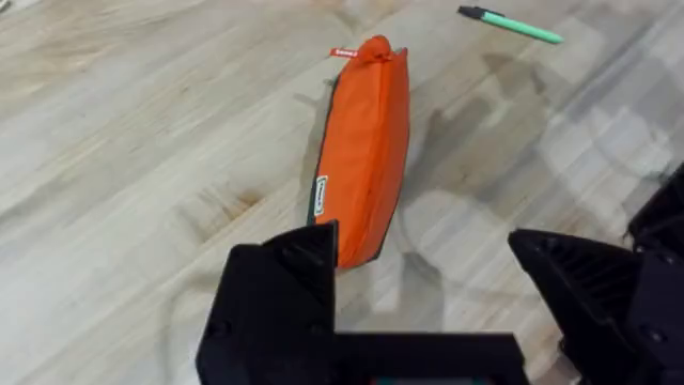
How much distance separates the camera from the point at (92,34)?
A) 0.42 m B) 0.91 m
A)
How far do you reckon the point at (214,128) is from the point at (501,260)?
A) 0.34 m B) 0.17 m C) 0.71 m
A)
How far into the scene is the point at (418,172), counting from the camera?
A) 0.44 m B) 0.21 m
A)
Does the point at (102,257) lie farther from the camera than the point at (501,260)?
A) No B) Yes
A)
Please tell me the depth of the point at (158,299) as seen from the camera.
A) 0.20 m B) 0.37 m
B)
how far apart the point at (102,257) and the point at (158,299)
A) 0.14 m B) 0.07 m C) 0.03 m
B)
